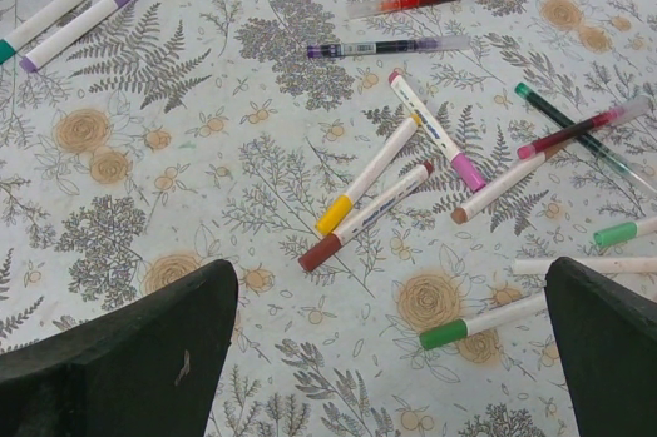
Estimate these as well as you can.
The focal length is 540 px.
Measured left/right from the fingertips, the purple pen at (35, 59) sits 28 cm left.
Ignoring sideways offset, the purple pen at (35, 59) is ahead of the fingertips along the approach axis by 28 cm.
